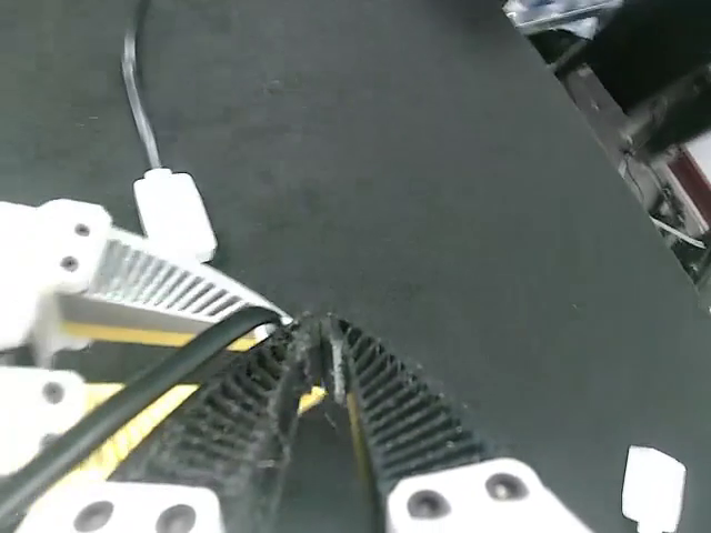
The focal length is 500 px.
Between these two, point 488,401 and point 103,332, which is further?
point 488,401

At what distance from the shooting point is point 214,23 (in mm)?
335

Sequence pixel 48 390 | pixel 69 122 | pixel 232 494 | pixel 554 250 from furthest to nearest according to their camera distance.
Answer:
1. pixel 554 250
2. pixel 69 122
3. pixel 48 390
4. pixel 232 494

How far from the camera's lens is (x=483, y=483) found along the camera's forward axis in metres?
0.08

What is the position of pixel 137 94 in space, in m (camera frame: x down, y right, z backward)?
(-0.097, -0.126, -0.301)

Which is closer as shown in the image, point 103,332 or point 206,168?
point 103,332

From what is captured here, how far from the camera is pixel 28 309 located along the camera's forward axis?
0.374 feet

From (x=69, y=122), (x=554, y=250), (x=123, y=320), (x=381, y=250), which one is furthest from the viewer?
(x=554, y=250)

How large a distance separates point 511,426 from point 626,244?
19.9 cm

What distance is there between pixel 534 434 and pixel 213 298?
0.28m

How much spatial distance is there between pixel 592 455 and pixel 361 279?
0.688ft

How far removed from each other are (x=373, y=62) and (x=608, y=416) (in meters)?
0.31

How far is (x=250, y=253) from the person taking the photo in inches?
11.89

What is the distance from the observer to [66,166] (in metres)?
0.28

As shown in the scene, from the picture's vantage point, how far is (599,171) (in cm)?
44.2

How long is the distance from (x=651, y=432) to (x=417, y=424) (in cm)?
38.0

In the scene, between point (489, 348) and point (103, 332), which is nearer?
point (103, 332)

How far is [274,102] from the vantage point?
0.34 meters

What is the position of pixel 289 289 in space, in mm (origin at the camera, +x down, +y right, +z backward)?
(19, -36, -305)

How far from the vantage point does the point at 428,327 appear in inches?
13.17

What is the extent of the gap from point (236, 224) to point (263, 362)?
20.8cm

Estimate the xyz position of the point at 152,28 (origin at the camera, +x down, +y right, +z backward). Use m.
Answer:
(-0.144, -0.123, -0.317)

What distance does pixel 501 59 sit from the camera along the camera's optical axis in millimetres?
433
